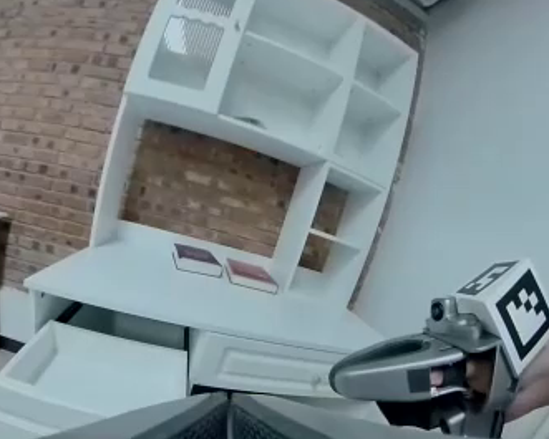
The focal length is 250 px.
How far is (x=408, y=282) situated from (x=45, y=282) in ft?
4.375

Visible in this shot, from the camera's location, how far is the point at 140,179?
3.198ft

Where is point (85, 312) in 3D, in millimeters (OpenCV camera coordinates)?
(-585, 271, 602)

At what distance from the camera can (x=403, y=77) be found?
1.049 metres

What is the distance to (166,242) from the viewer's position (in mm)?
973

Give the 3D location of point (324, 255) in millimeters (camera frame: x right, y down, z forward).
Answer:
(251, 177, 1253)

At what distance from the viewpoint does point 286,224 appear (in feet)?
3.530

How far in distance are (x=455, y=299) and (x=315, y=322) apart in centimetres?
55.0

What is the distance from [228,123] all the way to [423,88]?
47.35 inches

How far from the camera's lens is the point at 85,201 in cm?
91.0

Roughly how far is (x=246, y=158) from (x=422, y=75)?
46.20 inches

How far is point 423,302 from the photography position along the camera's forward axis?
1004 millimetres

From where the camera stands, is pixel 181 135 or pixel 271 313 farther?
pixel 181 135

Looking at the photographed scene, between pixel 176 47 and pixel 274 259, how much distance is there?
867 millimetres

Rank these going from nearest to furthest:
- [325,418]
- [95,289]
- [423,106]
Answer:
[325,418] < [95,289] < [423,106]

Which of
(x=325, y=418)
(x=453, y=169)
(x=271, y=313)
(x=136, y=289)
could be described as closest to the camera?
(x=325, y=418)

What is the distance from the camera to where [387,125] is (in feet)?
3.518

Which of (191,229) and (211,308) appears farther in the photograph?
(191,229)

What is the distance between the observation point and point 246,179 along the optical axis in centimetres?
112.7

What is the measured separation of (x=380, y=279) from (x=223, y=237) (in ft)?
2.760

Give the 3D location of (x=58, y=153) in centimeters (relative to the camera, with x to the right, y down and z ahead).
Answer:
(-90.4, -33.7, 85.5)

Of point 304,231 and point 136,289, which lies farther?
point 304,231

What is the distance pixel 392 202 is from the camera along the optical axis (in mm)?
1374
